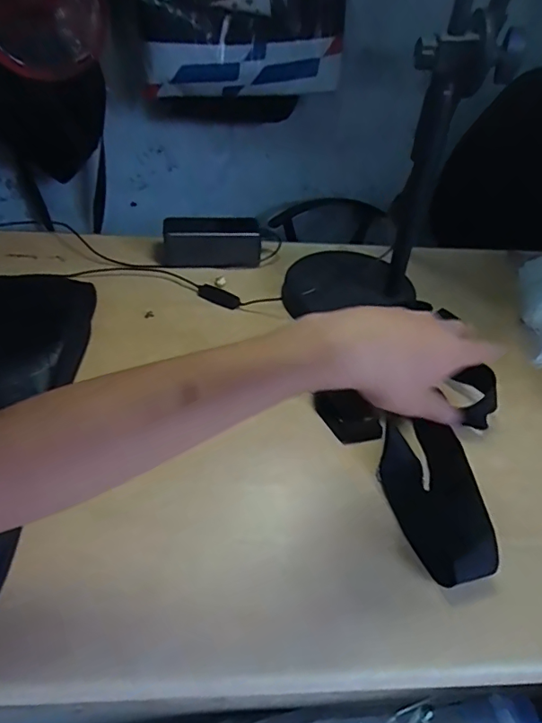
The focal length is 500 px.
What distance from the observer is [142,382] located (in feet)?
0.938

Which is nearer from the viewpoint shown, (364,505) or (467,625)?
(467,625)

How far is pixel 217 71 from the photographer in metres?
0.910

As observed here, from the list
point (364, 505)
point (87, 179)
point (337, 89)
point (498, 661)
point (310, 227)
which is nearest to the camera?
point (498, 661)

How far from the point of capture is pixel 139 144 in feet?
3.570

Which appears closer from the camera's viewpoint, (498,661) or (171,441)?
(171,441)

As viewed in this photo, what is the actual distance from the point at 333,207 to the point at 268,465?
1.004 meters

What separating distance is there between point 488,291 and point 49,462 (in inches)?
23.19

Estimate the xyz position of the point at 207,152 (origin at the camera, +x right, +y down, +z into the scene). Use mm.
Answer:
(-144, -478, 1142)

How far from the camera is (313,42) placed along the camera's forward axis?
0.877 m

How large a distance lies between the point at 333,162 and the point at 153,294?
2.460 feet

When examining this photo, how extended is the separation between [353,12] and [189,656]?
1010 millimetres

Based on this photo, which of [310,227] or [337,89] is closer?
[337,89]

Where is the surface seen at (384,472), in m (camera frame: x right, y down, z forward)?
(0.101, 0.099, 0.445)

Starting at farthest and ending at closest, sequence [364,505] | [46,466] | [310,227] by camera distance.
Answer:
[310,227] → [364,505] → [46,466]

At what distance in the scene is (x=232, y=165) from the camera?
1190 mm

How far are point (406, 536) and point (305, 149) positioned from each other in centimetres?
97.9

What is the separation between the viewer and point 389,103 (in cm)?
113.6

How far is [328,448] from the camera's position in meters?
0.468

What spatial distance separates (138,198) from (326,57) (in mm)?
569

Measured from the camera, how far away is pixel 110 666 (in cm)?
32.8

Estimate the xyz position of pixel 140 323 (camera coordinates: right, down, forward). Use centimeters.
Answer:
(-15.6, -4.6, 60.0)

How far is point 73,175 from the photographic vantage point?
108.3cm
